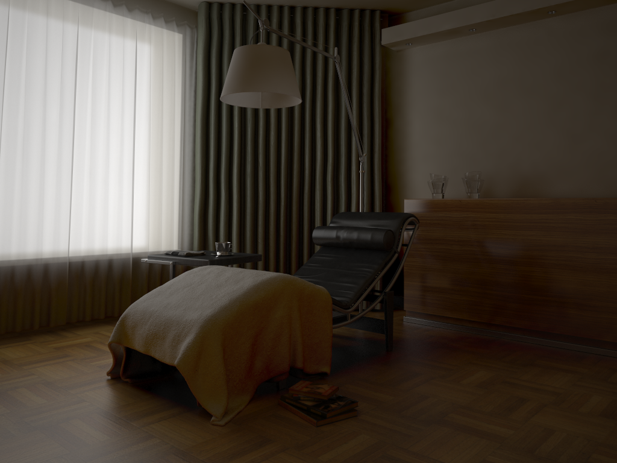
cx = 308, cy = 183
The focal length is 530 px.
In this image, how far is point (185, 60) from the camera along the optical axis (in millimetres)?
4285

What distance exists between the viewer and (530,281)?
3305 millimetres

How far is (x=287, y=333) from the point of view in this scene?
7.87ft

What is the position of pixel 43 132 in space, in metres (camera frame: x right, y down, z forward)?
(-1.70, -0.33, 3.42)

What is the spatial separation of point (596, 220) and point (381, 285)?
67.3 inches

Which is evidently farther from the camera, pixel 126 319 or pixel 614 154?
pixel 614 154

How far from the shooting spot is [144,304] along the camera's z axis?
2442 millimetres

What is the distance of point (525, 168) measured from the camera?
379 cm

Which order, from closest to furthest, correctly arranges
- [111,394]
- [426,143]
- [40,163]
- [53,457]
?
[53,457] < [111,394] < [40,163] < [426,143]

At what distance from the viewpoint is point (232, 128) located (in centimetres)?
434

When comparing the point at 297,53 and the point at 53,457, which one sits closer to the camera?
the point at 53,457

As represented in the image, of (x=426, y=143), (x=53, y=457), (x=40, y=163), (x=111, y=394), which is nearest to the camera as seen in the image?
(x=53, y=457)

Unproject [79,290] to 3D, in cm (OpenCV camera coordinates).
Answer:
(-156, 72, 361)

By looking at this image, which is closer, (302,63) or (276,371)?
(276,371)

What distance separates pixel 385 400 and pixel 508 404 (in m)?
0.51

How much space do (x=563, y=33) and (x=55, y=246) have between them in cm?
369

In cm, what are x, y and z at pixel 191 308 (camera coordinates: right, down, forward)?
(-50, 53, 227)

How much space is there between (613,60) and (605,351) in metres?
1.82

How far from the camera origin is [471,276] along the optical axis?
356 centimetres

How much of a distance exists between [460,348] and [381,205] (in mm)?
1437

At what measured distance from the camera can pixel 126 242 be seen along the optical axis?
3.86 metres

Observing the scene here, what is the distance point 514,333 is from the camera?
3385mm

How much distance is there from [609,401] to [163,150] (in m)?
3.26
